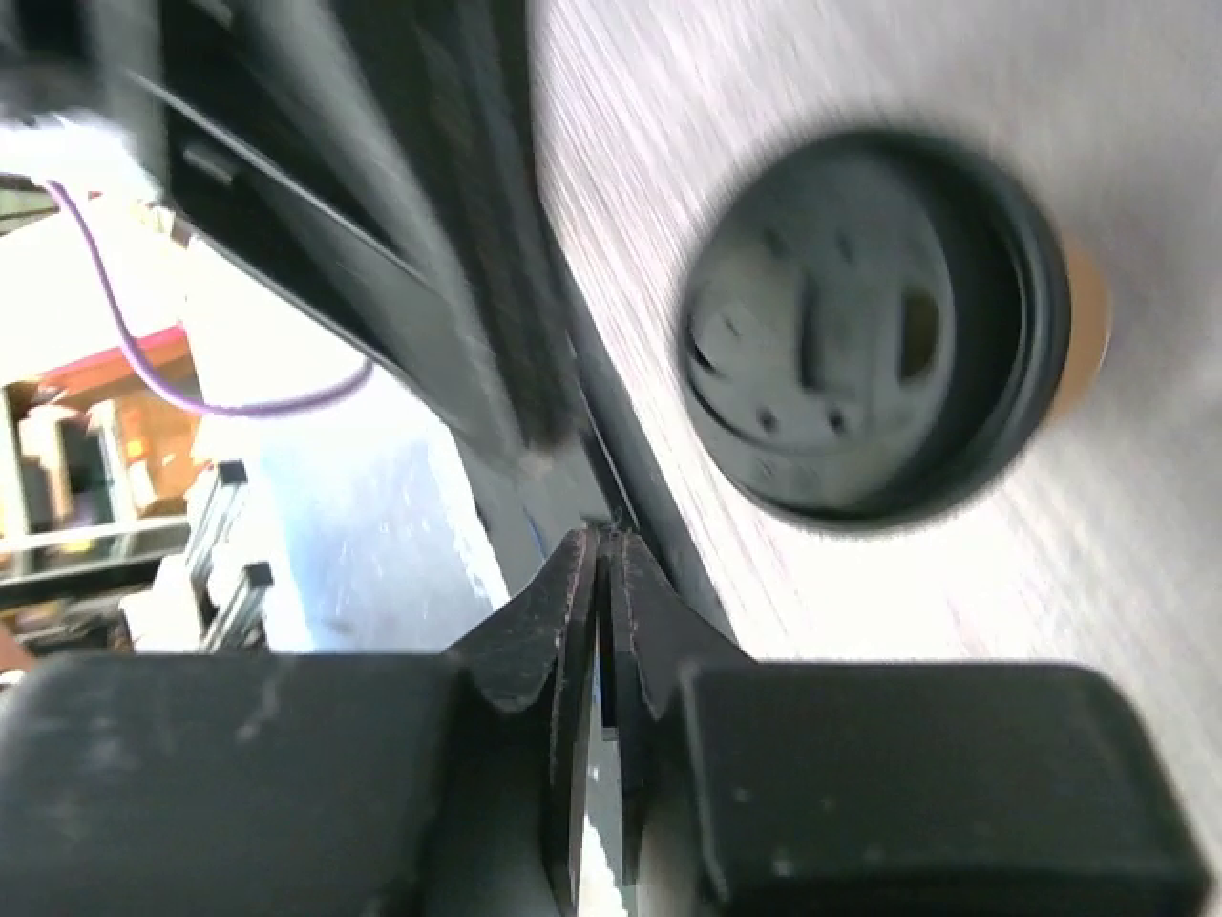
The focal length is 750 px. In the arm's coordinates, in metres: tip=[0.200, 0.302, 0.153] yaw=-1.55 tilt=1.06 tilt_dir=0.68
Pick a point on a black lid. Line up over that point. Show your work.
Black lid: pixel (875, 323)
Where the gripper would land: (919, 481)
Offset right in the picture ≈ 0.038 m (measured parallel to the ground, though from here the point appears left of the landing spot)
Offset up in the picture ≈ 0.044 m
Picture right, in the arm's axes = (cos(yaw), sin(yaw)) = (cos(-1.55), sin(-1.55)) = (0.021, -1.000)
Picture up, in the arm's axes = (-sin(yaw), cos(yaw)) = (1.000, 0.021)
Move = offset right × picture right + offset up × picture up = 0.038 × (0.021, -1.000) + 0.044 × (1.000, 0.021) = (0.045, -0.037) m
Target = tip + move = (0.200, 0.302) + (0.045, -0.037) = (0.245, 0.265) m
Distance to move = √(0.045² + (-0.037)²) = 0.058 m
Lined up before the move (within 0.02 m)? 0.058 ≥ 0.02, so no
